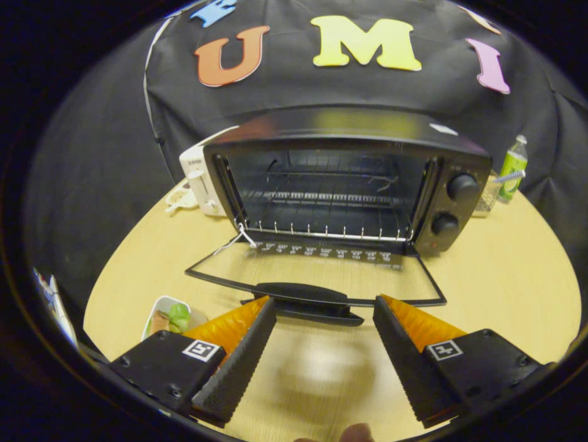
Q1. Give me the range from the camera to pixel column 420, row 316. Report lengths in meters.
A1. about 0.093 m

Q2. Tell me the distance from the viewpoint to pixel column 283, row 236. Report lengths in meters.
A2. about 0.335 m

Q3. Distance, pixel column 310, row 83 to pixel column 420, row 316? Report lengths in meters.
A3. about 0.704 m

